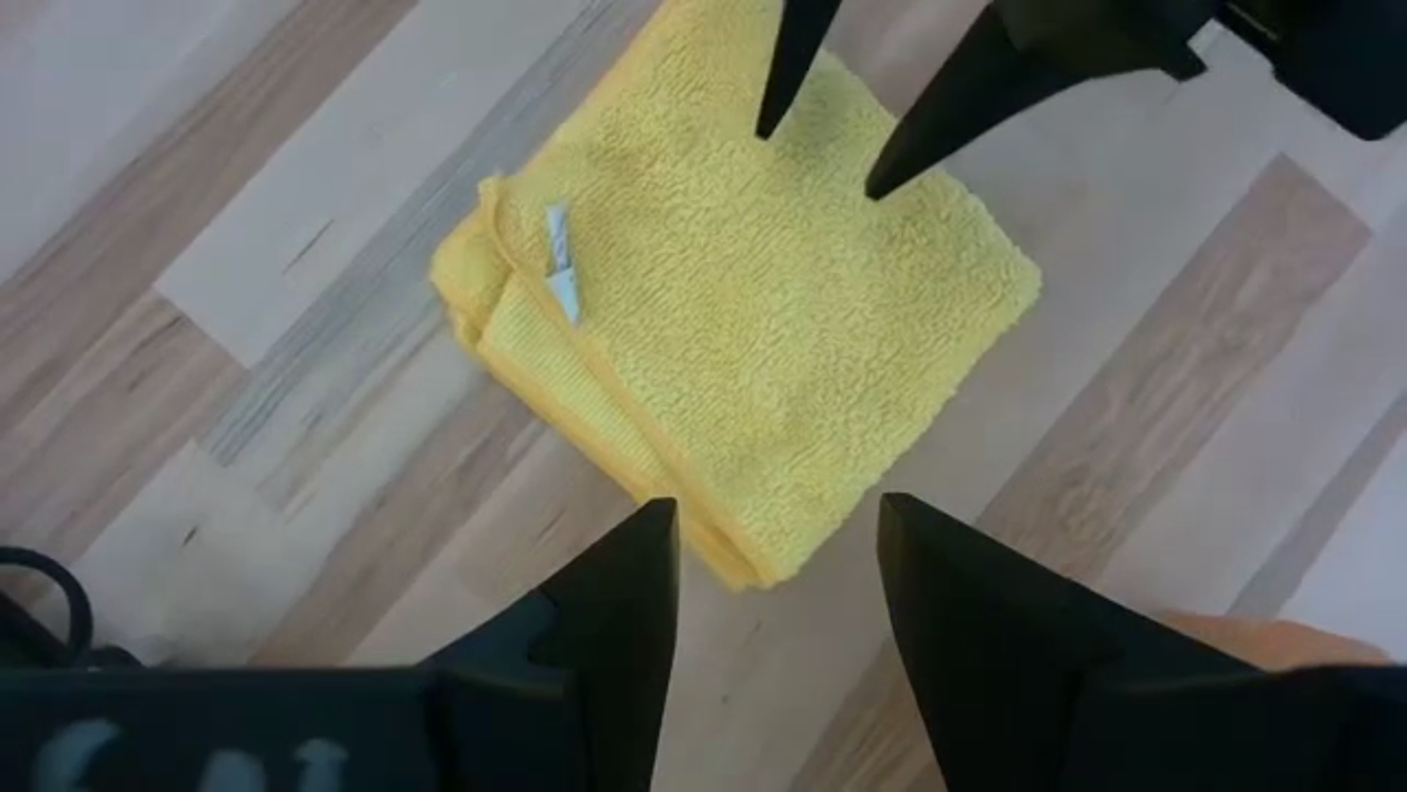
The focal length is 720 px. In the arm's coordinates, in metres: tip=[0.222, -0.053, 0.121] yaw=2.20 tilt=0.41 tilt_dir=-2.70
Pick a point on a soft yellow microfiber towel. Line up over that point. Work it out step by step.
Soft yellow microfiber towel: pixel (799, 306)
Going straight down, the gripper lands at: (715, 484)
Error right in the picture: about 0.028 m
Error up in the picture: about 0.057 m
Picture right, in the arm's axes = (cos(yaw), sin(yaw)) = (cos(2.20), sin(2.20)) = (-0.589, 0.808)
Picture up, in the arm's axes = (-sin(yaw), cos(yaw)) = (-0.808, -0.589)
Move = error right * picture right + error up * picture up = 0.028 * (-0.589, 0.808) + 0.057 * (-0.808, -0.589) = (-0.063, -0.011) m
New position = tip + move = (0.222, -0.053) + (-0.063, -0.011) = (0.159, -0.064) m
Length of the move = sqrt((-0.063)^2 + (-0.011)^2) = 0.064 m
Already lined up (within 0.02 m)? 0.064 >= 0.02, so no
